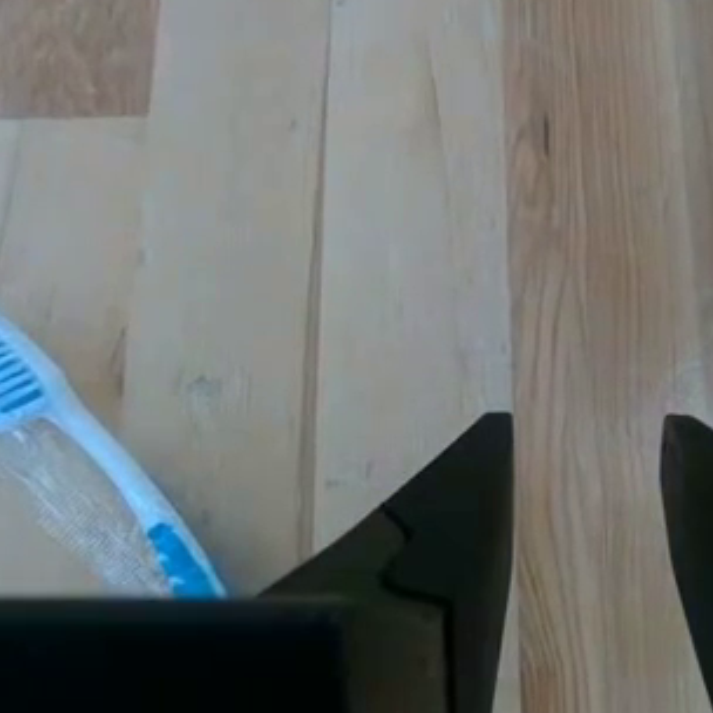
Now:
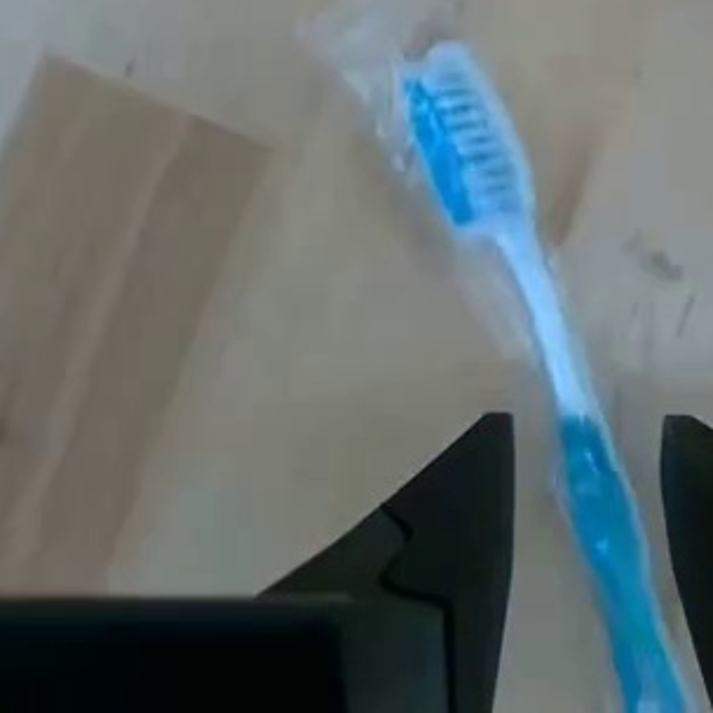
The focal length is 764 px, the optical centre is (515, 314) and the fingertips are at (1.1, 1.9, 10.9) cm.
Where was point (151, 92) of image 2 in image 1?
out of view
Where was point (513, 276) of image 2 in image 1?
[77, 441]
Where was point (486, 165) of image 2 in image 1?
[5, 372]
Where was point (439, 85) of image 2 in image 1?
out of view
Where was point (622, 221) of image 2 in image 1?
[164, 365]
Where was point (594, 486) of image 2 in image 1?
[183, 579]
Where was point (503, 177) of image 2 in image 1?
[25, 374]
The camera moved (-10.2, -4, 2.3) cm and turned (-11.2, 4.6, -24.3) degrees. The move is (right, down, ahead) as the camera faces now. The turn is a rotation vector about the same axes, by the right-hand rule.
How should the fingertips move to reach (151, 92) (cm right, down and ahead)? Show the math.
In image 1: out of view, so can't triangulate
Depth by eye ≈ 12.3 cm
Right of the camera = (x - centre x) × depth / focal length = (151 - 515) × 12.3 / 764 = -5.9 cm
Down from the camera = (y - centre y) × depth / focal length = (92 - 314) × 12.3 / 764 = -3.6 cm
From the fingertips = (right, down, depth) - fingertips = (-5.9, -3.6, 12.3) - (1.1, 1.9, 10.9) = (-7.0, -5.5, 1.4) cm
Is that point where the fingertips would close? no
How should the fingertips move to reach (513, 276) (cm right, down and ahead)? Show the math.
In image 1: (77, 441)
Lens distortion: small
Corrected for the turn = (77, 441) rotated by (11.2, -4.6, 24.3) degrees = (5, 81)
Shift in x = 5 - 513 = -508 px
Pixels from centre = 5 - 515 = -510 px
Depth = (focal length × move right - pixels from centre × move ahead) / shift = (764 × (-10.2) - (-510) × 2.3) / (-508) = (-7792.8 - (-1173)) / (-508) = -6619.8 / (-508) = 13.0 cm
Right of the camera = (x - centre x) × depth / focal length = (513 - 515) × 13.0 / 764 = 0.0 cm
Down from the camera = (y - centre y) × depth / focal length = (276 - 314) × 13.0 / 764 = -0.6 cm
From the fingertips = (right, down, depth) - fingertips = (0.0, -0.6, 13.0) - (1.1, 1.9, 10.9) = (-1.1, -2.5, 2.1) cm
Is that point where the fingertips would close? no
